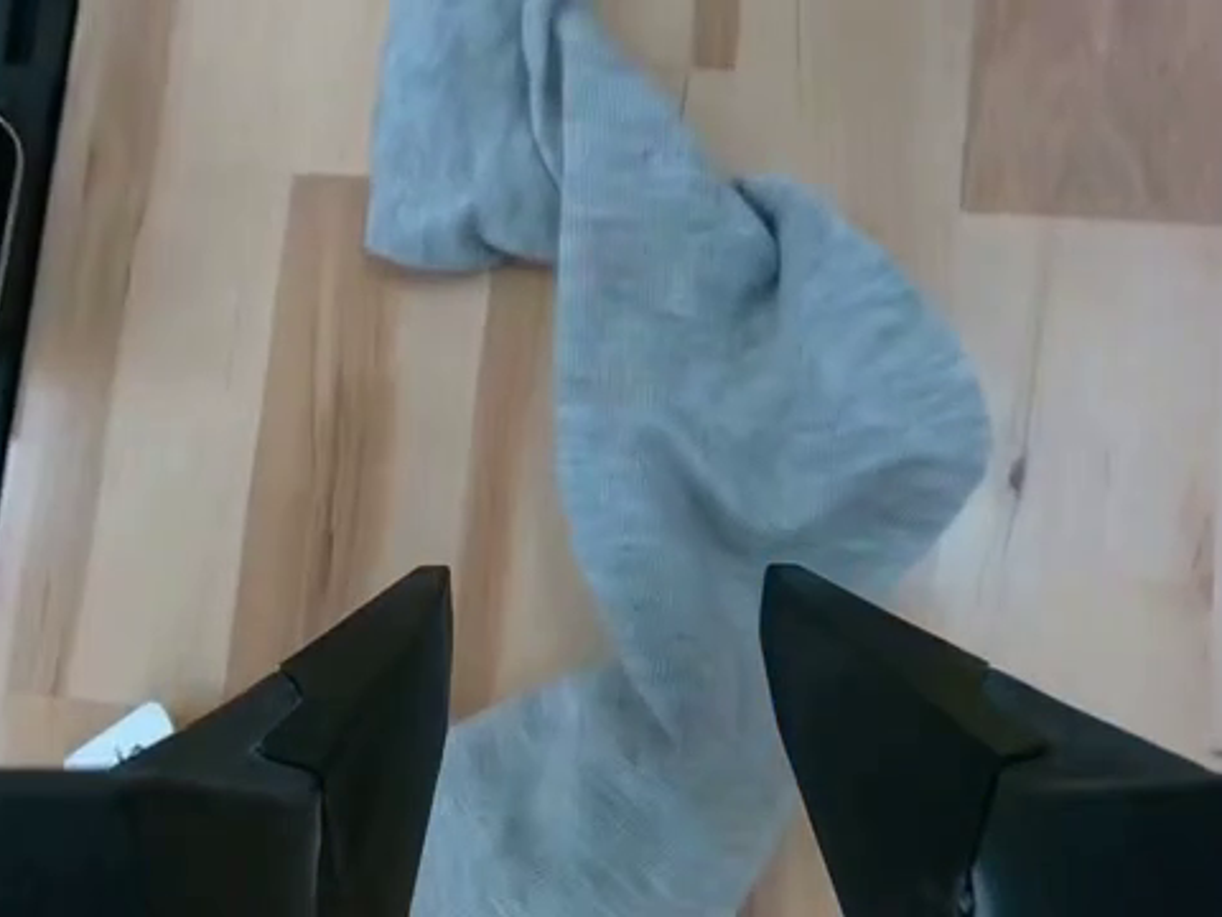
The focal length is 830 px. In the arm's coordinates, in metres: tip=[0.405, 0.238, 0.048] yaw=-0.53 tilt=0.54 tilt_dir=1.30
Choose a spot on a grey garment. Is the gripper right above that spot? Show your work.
Grey garment: at (775, 419)
Spot straight below the gripper: (609, 603)
Gap right in the image ≈ 0.026 m
Gap up in the image ≈ 0.029 m
Image right, in the arm's axes = (cos(yaw), sin(yaw)) = (cos(-0.53), sin(-0.53)) = (0.863, -0.506)
Image up, in the arm's axes = (-sin(yaw), cos(yaw)) = (0.506, 0.863)
Move = gap right × image right + gap up × image up = 0.026 × (0.863, -0.506) + 0.029 × (0.506, 0.863) = (0.037, 0.012) m
New position = tip + move = (0.405, 0.238) + (0.037, 0.012) = (0.442, 0.250) m
Length of the move = √(0.037² + 0.012²) = 0.039 m
Lined up (within 0.02 m)? 0.039 ≥ 0.02, so no
